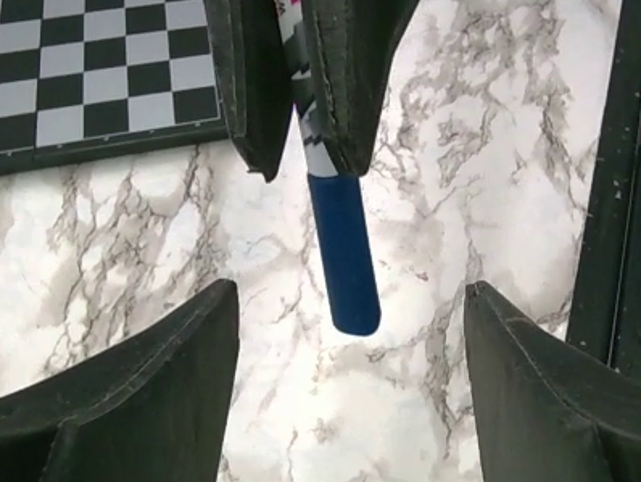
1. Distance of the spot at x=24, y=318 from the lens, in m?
Approximately 0.462 m
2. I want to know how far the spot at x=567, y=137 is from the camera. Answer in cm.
Approximately 51.3 cm
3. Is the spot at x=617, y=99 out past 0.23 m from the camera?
Yep
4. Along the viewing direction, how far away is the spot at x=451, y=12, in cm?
Approximately 58.9 cm
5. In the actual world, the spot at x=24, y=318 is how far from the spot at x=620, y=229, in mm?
Approximately 444 mm
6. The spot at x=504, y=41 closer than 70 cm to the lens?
Yep
